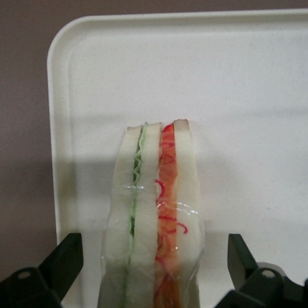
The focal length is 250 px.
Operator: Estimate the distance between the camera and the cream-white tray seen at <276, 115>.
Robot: Close to 0.182 m.
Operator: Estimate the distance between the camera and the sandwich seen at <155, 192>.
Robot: Close to 0.146 m.
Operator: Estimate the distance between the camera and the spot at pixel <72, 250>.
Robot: Close to 0.138 m.
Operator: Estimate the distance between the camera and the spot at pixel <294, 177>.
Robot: Close to 0.183 m.
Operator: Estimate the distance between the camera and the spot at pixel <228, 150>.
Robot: Close to 0.188 m.
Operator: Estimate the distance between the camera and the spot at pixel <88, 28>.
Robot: Close to 0.189 m.
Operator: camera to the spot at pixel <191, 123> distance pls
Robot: Maybe 0.190 m.
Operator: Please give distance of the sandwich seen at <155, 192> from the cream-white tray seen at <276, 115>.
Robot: The distance is about 0.112 m.
